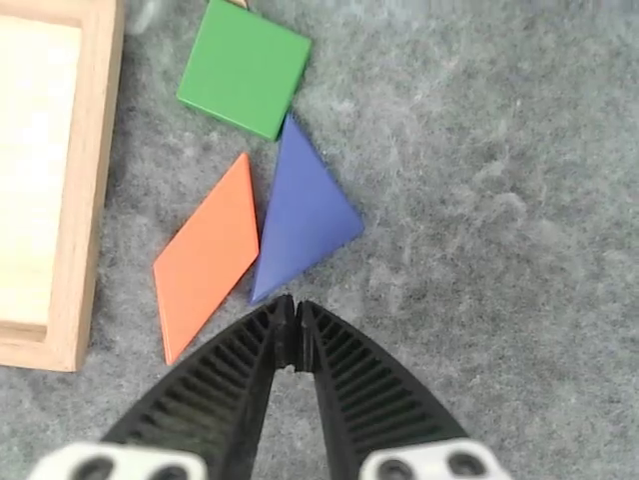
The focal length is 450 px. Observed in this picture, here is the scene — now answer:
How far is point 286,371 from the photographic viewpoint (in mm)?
168

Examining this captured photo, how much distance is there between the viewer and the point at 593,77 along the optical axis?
17.2 centimetres

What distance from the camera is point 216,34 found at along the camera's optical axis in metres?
0.152

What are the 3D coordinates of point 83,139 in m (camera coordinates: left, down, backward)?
(0.075, -0.031, -0.147)

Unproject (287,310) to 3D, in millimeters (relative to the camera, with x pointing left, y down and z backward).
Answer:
(8, 21, -129)

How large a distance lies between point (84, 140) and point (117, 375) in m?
0.082

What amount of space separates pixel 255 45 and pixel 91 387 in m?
0.132

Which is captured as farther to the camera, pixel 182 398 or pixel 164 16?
pixel 164 16

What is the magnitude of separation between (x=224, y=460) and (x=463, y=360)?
12.2 cm

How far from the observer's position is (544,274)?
6.88 inches

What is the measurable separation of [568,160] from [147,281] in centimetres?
16.2

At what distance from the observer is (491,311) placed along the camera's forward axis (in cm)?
17.4

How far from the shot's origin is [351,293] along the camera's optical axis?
0.552 ft

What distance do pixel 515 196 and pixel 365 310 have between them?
0.071 meters

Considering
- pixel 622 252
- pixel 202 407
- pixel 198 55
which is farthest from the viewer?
pixel 622 252

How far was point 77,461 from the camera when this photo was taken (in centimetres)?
7.2

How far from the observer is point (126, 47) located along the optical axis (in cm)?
15.6

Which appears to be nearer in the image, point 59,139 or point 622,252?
point 59,139

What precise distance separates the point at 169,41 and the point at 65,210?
67 millimetres

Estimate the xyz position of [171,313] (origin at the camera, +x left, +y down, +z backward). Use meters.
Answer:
(0.049, 0.027, -0.156)

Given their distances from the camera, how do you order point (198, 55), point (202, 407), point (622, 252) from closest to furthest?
point (202, 407)
point (198, 55)
point (622, 252)

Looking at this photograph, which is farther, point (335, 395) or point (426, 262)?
point (426, 262)

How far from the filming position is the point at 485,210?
17.1cm
